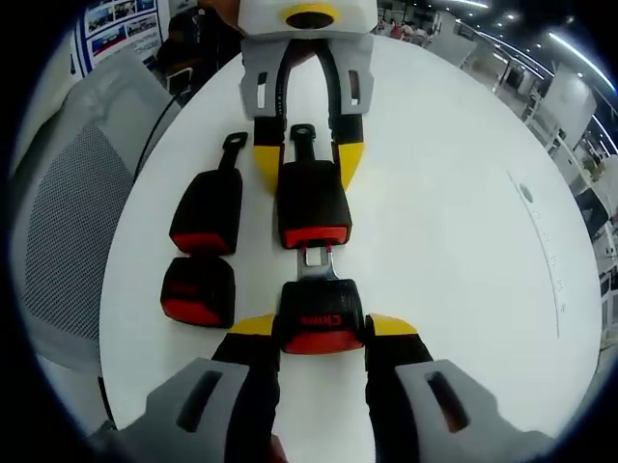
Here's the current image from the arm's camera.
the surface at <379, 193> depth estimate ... 190 mm
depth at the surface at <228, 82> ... 318 mm
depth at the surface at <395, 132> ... 238 mm
